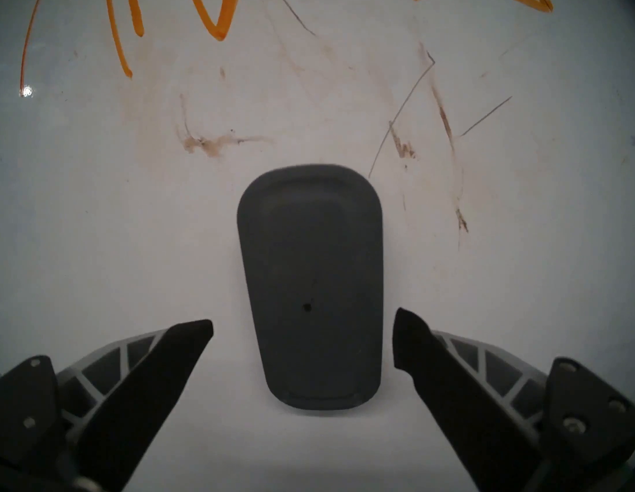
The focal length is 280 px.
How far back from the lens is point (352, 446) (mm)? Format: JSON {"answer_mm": 187}
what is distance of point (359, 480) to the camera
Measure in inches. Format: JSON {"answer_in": 8.0}
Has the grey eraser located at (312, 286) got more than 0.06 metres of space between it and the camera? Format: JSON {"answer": true}
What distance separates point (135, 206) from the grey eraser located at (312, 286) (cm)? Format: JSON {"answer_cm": 10.0}
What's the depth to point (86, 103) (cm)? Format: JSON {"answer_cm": 11.7}
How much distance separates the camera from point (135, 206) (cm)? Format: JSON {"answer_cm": 13.4}
